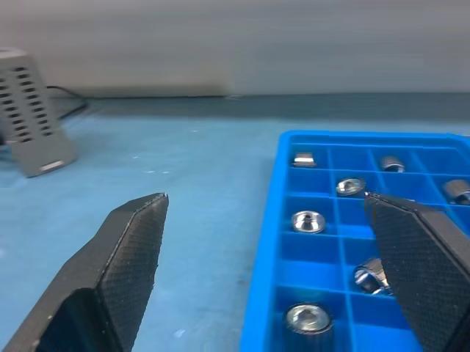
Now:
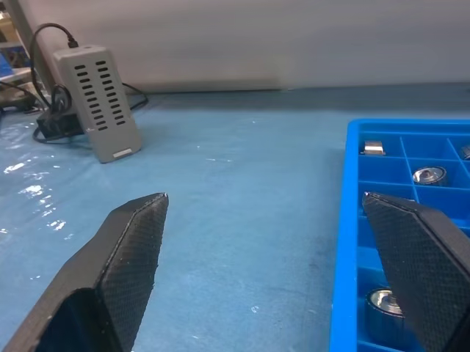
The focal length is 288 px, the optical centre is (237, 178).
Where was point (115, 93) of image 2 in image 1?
[40, 102]
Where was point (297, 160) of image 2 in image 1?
[234, 171]
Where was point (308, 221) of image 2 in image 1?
[238, 235]
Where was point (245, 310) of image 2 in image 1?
[168, 335]
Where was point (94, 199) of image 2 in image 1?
[15, 219]
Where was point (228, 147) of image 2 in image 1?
[167, 158]
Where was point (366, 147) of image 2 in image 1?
[297, 159]
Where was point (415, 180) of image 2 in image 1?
[338, 191]
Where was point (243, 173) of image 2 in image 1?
[179, 186]
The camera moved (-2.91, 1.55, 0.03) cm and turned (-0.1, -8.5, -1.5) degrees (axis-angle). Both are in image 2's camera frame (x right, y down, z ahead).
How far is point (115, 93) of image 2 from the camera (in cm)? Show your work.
In image 1: (40, 102)
Lens distortion: too large to triangulate
Depth ~ 45.2 cm
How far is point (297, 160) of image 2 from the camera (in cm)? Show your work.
In image 1: (234, 171)
Lens distortion: small
Without the rotation = (234, 171) rotated by (0.1, 8.5, 1.5) degrees = (277, 171)
Parallax in x = 277 - 297 = -20 px
Pixels from centre = 277 - 237 = 40 px
Depth = (focal length * move right - pixels from centre * move ahead) / parallax = (288 * (-2.91) - 40 * 0.03) / (-20) = (-838.08 - 1.2) / (-20) = -839.28 / (-20) = 42.0 cm
